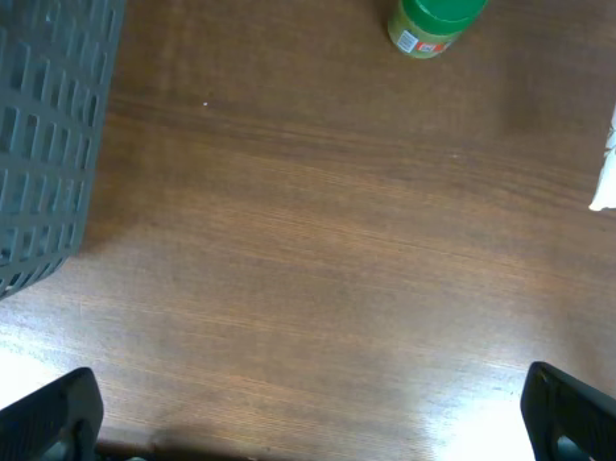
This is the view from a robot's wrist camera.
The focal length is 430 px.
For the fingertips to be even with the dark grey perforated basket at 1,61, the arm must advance 17.4 cm.
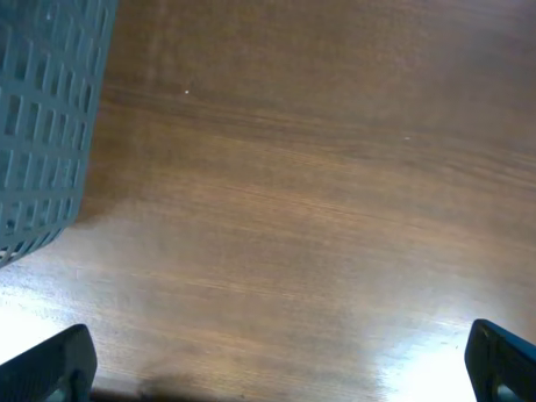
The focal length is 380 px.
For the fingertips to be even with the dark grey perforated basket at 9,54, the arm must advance 17.7 cm.
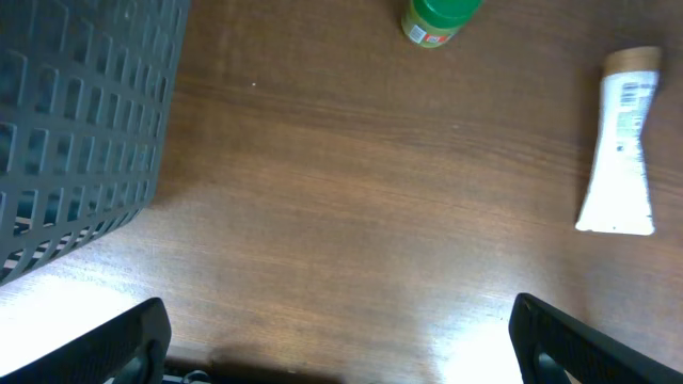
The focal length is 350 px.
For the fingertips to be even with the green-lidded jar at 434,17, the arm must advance 31.6 cm.
